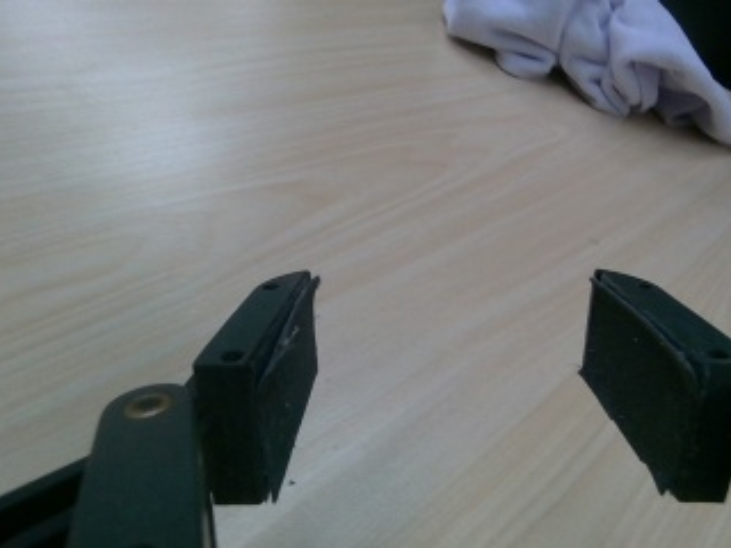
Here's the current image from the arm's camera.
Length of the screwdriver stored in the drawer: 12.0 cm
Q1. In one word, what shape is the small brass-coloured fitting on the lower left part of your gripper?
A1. Round

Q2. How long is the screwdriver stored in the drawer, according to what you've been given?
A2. 12.0 cm

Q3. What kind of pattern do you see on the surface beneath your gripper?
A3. It has a light wood grain pattern with streaky lines.

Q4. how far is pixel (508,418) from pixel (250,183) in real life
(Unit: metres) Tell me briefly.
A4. Roughly 0.16 m in a straight line.

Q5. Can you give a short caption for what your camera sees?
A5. An open black gripper hovers over a table with a crumpled pale cloth near its far side.

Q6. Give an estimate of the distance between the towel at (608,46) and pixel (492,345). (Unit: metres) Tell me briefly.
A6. Looks like 0.29 m.

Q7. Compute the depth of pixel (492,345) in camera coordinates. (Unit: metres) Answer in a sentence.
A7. The camera is 0.21 m from pixel (492,345).

